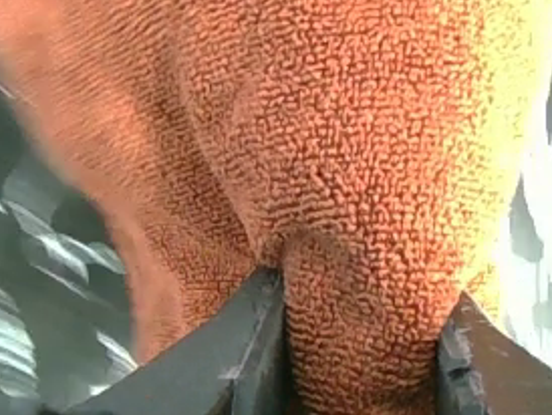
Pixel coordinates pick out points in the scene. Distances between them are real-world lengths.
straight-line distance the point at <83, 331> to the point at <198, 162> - 215 mm
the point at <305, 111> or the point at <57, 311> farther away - the point at <57, 311>
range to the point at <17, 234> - 313 mm
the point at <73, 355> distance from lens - 318 mm
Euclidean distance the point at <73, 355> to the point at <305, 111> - 240 mm
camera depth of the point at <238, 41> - 109 mm
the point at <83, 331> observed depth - 319 mm
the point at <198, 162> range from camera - 121 mm
